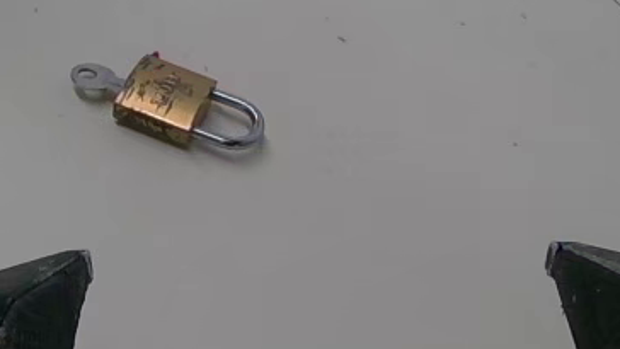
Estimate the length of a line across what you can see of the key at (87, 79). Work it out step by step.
Real span ≈ 1.5 cm
Edges: (71, 71), (116, 94)
Span in pixels = √((116 - 71)² + (94 - 71)²) = 51 px
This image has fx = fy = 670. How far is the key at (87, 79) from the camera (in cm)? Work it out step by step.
Distance from the camera = focal length × real span / span in pixels = 670 × 1.5 / 51 = 19.7 cm
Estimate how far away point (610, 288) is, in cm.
8.5
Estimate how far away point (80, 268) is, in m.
0.101
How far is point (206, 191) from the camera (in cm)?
18.5
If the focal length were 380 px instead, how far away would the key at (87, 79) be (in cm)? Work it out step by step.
Distance from the camera = focal length × real span / span in pixels = 380 × 1.5 / 51 = 11.2 cm
